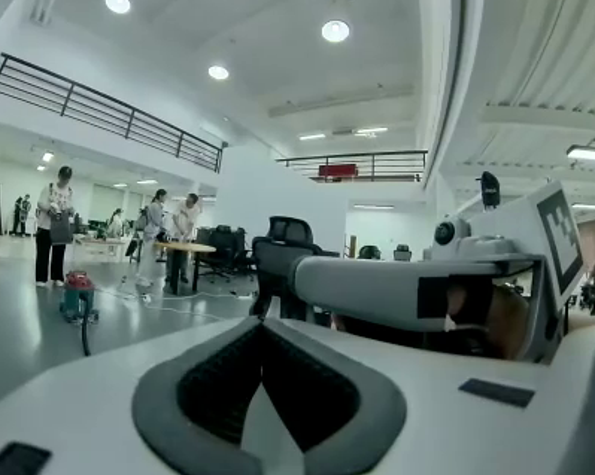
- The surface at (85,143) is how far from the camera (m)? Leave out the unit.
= 3.07
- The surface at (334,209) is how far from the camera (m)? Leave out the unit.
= 5.33
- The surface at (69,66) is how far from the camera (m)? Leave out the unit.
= 2.32
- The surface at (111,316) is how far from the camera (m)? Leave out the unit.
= 1.87
